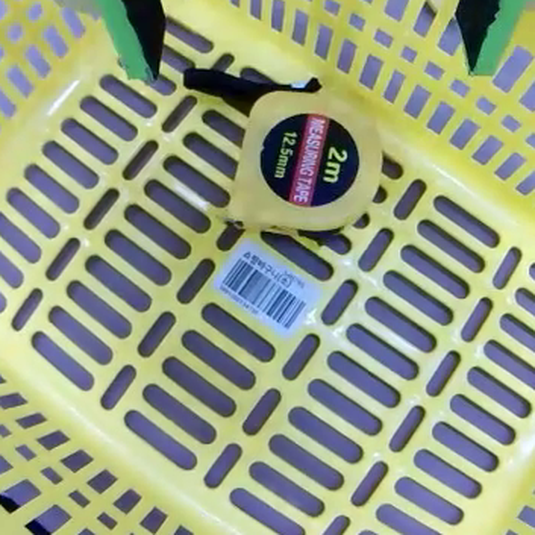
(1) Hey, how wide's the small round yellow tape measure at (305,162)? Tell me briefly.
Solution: Something like 5.4 cm.
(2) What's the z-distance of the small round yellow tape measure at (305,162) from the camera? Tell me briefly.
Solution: 21.6 cm or so.
